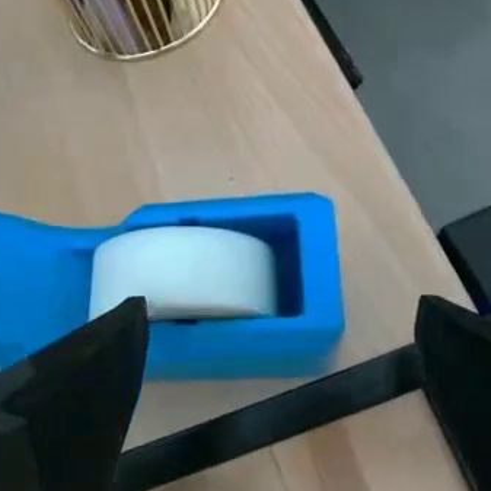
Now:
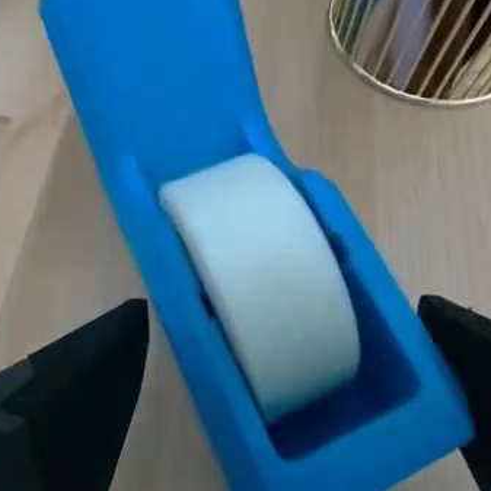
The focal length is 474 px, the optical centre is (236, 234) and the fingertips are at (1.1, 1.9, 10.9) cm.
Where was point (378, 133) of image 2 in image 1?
[134, 92]
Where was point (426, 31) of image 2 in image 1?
[121, 4]
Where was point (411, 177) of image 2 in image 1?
[167, 111]
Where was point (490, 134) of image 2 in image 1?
[214, 54]
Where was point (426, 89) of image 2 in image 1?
[156, 44]
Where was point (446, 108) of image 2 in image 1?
[177, 47]
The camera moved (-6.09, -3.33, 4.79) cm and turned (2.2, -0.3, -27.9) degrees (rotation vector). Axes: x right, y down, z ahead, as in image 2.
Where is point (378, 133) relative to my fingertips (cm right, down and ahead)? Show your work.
Same point in image 1: (134, 92)
Lens distortion: small
With the camera's turn undone = (134, 92) rotated by (-2.2, 0.3, 27.9) degrees = (211, 81)
Shift in x = 211 - 378 = -167 px
Pixels from centre = 211 - 236 = -25 px
Depth = (focal length * move right - pixels from centre * move ahead) / shift = (474 * (-6.09) - (-25) * 4.79) / (-167) = (-2886.66 - (-119.75)) / (-167) = -2766.91 / (-167) = 16.6 cm
Right of the camera = (x - centre x) * depth / focal length = (378 - 236) * 16.6 / 474 = 5.0 cm
Down from the camera = (y - centre y) * depth / focal length = (133 - 234) * 16.6 / 474 = -3.5 cm
Offset = (right, down, depth) - fingertips = (5.0, -3.5, 16.6) - (1.1, 1.9, 10.9) = (3.9, -5.4, 5.7) cm
Would closing now pinch that exact spot? no
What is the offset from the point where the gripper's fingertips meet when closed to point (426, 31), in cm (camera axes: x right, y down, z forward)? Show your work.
Same point in image 1: (121, 4)
Lens distortion: small
With the camera's turn undone = (121, 4) rotated by (-2.2, 0.3, 27.9) degrees = (240, 0)
Shift in x = 240 - 426 = -186 px
Pixels from centre = 240 - 236 = 4 px
Depth = (focal length * move right - pixels from centre * move ahead) / shift = (474 * (-6.09) - 4 * 4.79) / (-186) = (-2886.66 - 19.16) / (-186) = -2905.82 / (-186) = 15.6 cm
Right of the camera = (x - centre x) * depth / focal length = (426 - 236) * 15.6 / 474 = 6.3 cm
Down from the camera = (y - centre y) * depth / focal length = (31 - 234) * 15.6 / 474 = -6.7 cm
Offset = (right, down, depth) - fingertips = (6.3, -6.7, 15.6) - (1.1, 1.9, 10.9) = (5.2, -8.6, 4.7) cm
Would closing now pinch that exact spot? no
